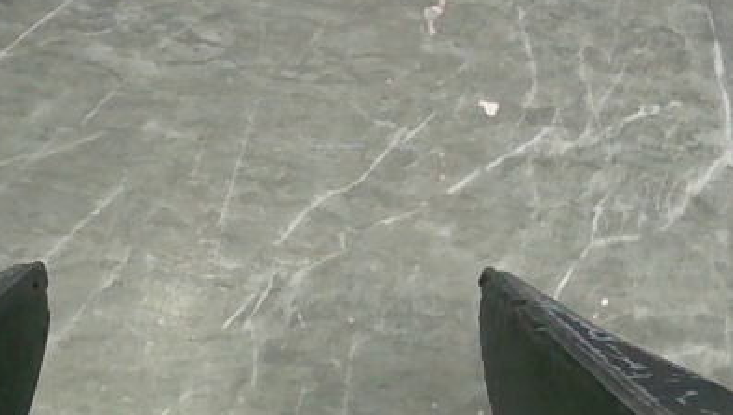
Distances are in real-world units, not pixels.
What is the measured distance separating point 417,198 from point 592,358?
363mm

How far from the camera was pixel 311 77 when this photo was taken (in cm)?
49.8

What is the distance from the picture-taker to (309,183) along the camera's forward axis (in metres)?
0.46

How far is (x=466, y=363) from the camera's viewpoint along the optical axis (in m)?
0.42

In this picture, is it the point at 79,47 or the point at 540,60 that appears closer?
the point at 79,47

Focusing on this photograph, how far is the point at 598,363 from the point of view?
0.329ft

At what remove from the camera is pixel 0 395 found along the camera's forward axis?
0.12 metres

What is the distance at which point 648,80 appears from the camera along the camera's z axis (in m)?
0.53

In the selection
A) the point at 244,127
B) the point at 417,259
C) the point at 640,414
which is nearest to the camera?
the point at 640,414

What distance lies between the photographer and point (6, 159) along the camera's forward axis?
1.454 feet

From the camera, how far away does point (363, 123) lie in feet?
1.59

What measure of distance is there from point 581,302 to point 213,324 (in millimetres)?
196

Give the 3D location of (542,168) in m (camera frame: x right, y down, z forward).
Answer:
(0.102, -0.023, 0.484)

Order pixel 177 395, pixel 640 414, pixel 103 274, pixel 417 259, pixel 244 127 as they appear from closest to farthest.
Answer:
1. pixel 640 414
2. pixel 177 395
3. pixel 103 274
4. pixel 417 259
5. pixel 244 127

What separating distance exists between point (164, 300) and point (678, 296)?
0.904ft

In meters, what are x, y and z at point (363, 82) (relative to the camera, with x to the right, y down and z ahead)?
(-0.003, -0.078, 0.501)

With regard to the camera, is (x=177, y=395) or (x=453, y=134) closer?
(x=177, y=395)

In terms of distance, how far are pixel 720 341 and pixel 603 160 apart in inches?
4.71

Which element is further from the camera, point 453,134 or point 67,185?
point 453,134

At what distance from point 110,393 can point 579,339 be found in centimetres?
32.5

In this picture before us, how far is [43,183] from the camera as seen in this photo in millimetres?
439

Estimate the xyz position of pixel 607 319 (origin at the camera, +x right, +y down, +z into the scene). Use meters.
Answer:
(0.126, 0.059, 0.439)

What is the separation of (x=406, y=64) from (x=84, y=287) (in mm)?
241
